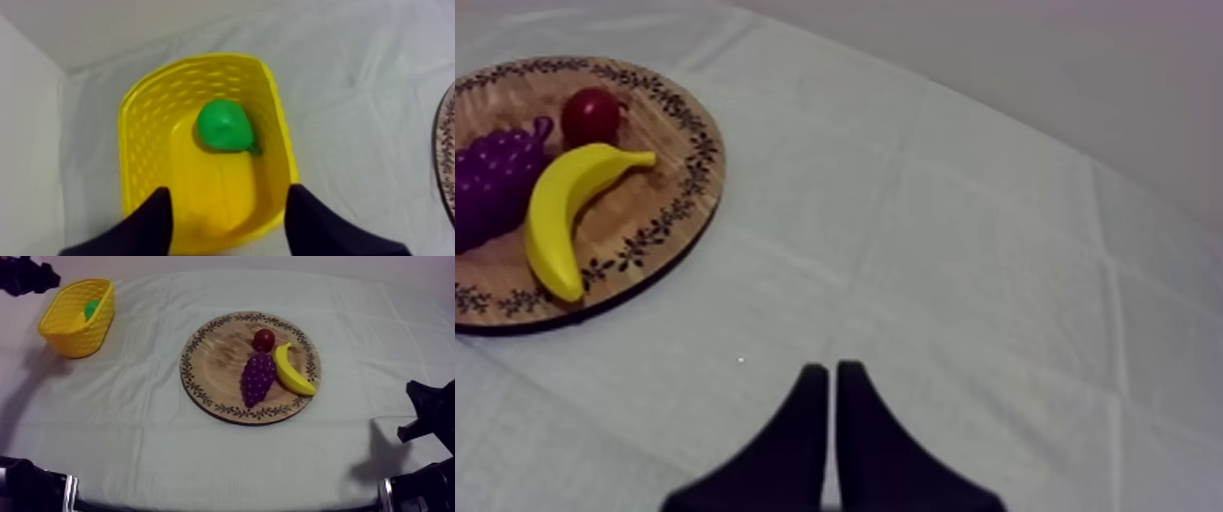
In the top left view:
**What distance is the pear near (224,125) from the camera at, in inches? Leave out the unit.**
15.7

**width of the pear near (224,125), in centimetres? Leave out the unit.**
7.5

